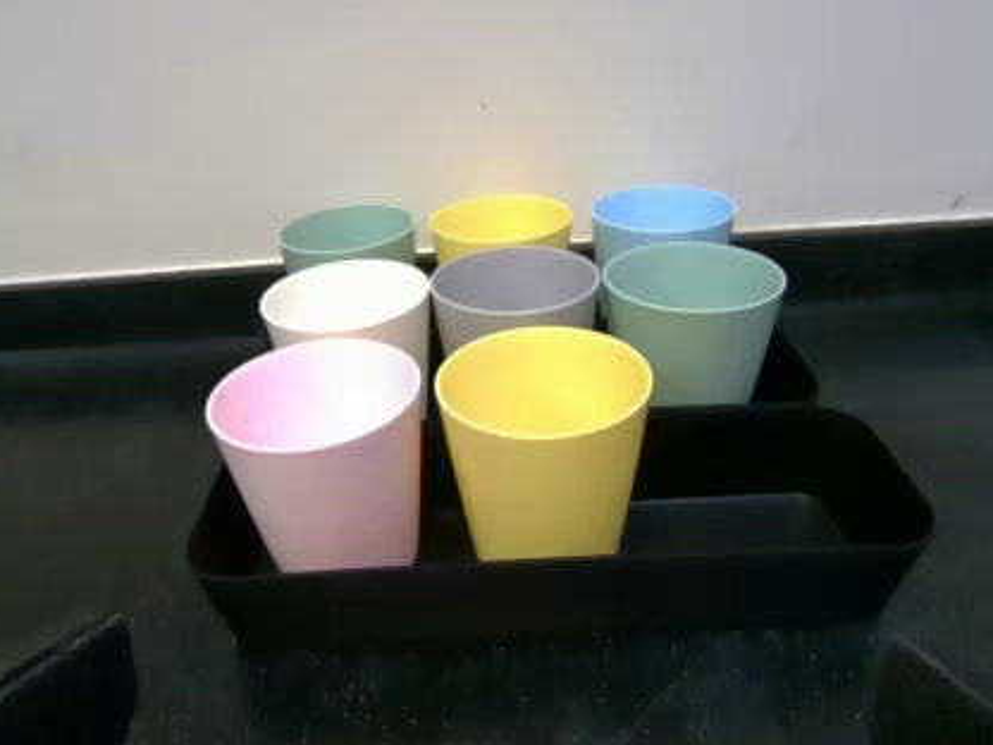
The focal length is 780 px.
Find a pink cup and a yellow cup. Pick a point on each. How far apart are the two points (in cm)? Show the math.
Pink cup: pixel (316, 407), depth ≈ 30.6 cm
Yellow cup: pixel (543, 390), depth ≈ 29.9 cm
Gap in the image plane ≈ 8.9 cm
Depth gap = 30.6 - 29.9 = 0.7 cm
Distance = sqrt(gap in the image plane^2 + depth gap^2) = sqrt(8.9^2 + 0.7^2) = 8.9 cm
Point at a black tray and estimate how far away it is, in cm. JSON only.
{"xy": [781, 514], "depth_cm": 33.1}
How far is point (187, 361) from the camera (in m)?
0.494
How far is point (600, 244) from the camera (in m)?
0.406
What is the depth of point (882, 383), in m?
0.417
